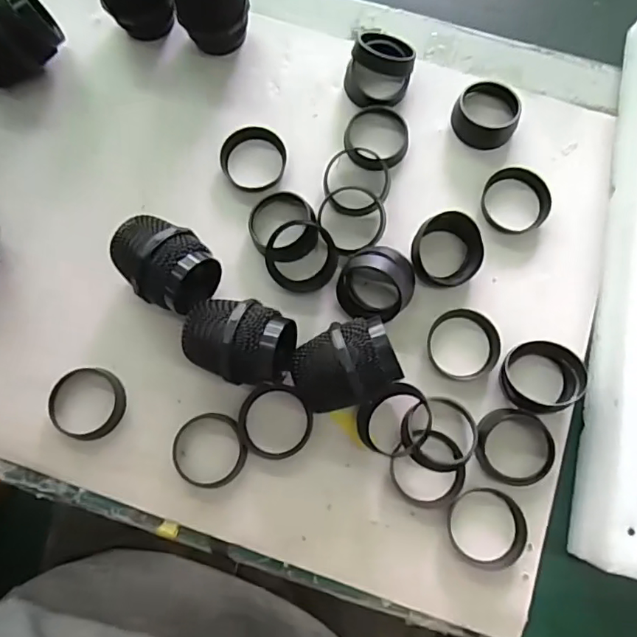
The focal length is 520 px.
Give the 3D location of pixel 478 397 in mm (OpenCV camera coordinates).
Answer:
(99, 49, 323)

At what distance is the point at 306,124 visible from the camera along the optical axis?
0.364 m

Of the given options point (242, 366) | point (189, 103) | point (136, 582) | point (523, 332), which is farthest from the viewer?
point (136, 582)

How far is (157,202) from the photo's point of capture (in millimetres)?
354

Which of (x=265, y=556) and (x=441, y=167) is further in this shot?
(x=441, y=167)

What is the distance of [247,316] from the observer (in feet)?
0.941

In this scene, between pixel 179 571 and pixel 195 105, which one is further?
pixel 179 571

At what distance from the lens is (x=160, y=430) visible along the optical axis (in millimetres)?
317

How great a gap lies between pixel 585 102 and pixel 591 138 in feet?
0.095

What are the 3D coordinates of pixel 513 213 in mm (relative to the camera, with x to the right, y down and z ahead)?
(130, -70, 348)

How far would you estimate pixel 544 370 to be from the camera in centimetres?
32.5

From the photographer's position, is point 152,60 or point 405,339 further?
point 152,60

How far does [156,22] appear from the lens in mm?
370

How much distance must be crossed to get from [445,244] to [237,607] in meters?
0.321

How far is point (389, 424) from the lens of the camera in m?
0.318

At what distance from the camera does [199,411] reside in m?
0.321

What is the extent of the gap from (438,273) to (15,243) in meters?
0.275

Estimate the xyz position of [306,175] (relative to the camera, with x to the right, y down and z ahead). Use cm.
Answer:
(-0.8, -9.7, 35.3)

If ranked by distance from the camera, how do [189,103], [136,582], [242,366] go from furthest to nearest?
[136,582]
[189,103]
[242,366]

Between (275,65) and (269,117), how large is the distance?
42 mm

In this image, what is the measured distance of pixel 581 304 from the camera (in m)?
0.331

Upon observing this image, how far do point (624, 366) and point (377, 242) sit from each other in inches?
6.22

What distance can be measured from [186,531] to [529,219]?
0.292 meters
